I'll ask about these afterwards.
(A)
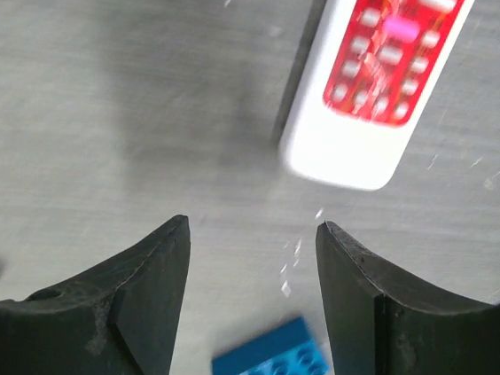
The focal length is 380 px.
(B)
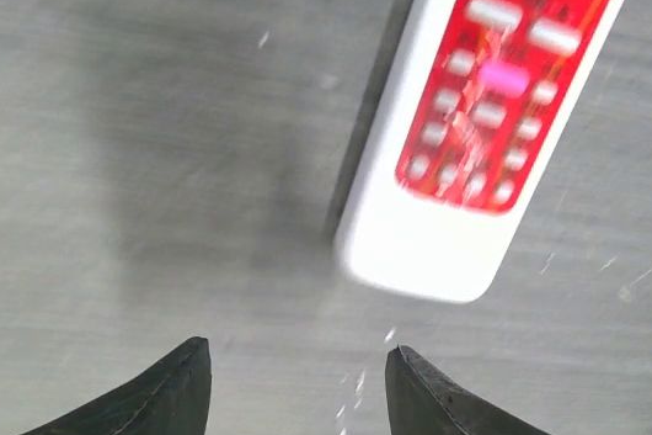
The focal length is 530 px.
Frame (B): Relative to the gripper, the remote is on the right.
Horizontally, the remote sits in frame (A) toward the right.
